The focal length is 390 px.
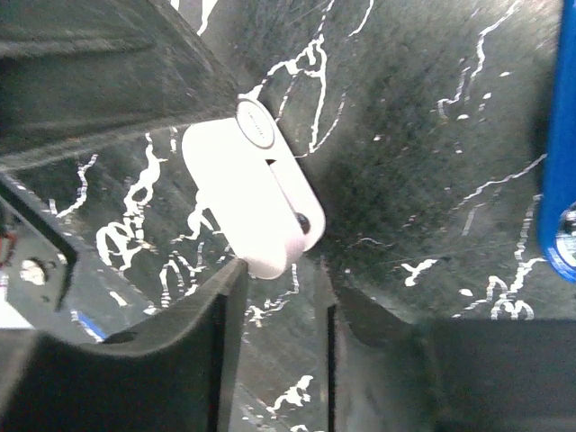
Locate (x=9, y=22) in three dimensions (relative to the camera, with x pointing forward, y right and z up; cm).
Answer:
(8.2, -5.7, 4.0)

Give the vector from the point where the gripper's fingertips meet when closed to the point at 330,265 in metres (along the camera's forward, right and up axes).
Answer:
(0.020, 0.022, -0.003)

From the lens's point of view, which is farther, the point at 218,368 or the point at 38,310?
the point at 38,310

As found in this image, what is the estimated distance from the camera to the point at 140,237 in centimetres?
21.9

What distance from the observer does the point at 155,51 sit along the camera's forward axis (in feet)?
0.333

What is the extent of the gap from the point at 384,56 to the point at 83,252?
0.711 feet

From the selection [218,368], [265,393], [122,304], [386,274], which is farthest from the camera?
[122,304]

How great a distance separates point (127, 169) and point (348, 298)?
15.0 centimetres

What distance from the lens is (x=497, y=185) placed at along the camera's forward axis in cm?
12.8

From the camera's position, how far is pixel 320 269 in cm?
17.2

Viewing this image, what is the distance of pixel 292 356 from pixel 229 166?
0.375 feet

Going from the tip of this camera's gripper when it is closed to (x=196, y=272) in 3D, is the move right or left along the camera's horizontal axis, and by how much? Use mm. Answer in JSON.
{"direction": "left", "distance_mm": 45}

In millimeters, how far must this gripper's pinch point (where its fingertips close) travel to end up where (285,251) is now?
23

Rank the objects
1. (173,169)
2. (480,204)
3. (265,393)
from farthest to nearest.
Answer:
(265,393) > (173,169) > (480,204)

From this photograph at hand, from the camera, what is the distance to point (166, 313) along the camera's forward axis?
0.091 meters

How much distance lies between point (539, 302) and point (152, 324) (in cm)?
13.0

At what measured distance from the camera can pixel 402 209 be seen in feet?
0.478

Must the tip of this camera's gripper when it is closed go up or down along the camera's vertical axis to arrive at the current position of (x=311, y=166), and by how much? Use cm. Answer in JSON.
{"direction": "up", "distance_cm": 3.9}

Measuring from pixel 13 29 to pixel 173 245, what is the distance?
13.8 cm

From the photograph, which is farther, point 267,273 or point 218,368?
point 267,273

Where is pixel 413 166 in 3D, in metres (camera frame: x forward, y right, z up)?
(0.138, 0.045, 0.018)

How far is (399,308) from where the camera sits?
0.162 metres

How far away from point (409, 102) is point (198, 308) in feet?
0.311

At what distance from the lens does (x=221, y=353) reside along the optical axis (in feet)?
0.377

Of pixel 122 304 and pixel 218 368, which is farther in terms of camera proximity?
pixel 122 304

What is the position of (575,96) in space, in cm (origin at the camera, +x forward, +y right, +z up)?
(10.4, 7.9, 3.3)

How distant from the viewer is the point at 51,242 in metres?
0.255
